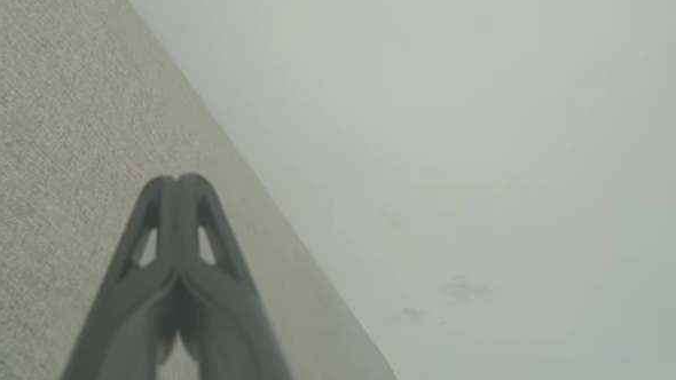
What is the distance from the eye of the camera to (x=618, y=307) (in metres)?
0.992

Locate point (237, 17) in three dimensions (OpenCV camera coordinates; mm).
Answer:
(-108, -190, 604)

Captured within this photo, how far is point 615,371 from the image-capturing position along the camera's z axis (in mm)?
1109

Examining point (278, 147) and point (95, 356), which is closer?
point (95, 356)

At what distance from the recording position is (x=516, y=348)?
1.052 metres

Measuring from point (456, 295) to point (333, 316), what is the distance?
437 millimetres

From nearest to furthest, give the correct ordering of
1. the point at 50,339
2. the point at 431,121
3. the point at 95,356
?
the point at 95,356 → the point at 50,339 → the point at 431,121

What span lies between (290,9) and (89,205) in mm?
415

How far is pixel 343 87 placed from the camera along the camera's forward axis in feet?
2.231

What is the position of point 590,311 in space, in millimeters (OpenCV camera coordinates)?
(378, 186, 997)

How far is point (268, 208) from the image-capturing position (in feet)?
1.640

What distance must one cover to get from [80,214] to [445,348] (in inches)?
34.87

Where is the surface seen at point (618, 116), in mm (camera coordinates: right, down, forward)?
(319, -89, 747)

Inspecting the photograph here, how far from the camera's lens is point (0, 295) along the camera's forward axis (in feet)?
0.603

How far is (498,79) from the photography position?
2.281ft

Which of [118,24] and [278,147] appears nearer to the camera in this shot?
[118,24]

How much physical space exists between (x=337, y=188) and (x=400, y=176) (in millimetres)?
82

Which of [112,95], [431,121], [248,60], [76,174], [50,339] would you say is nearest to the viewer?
[50,339]

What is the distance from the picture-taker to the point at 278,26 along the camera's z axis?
0.617 metres

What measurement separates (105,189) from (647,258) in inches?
33.58

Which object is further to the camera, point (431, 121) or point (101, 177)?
point (431, 121)

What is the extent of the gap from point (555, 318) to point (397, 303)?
0.812 feet

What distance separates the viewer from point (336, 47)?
64.3 centimetres
